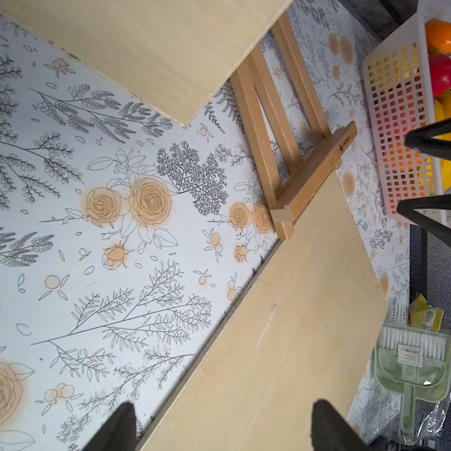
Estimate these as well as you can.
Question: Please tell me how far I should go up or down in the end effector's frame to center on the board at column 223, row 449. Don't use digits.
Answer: Two hundred twenty-nine millimetres down.

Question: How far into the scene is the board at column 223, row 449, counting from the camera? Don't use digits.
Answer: Three hundred seven millimetres.

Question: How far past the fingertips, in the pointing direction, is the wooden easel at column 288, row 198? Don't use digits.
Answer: Two hundred fifty-five millimetres.

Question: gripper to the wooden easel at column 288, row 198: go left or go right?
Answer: Right.

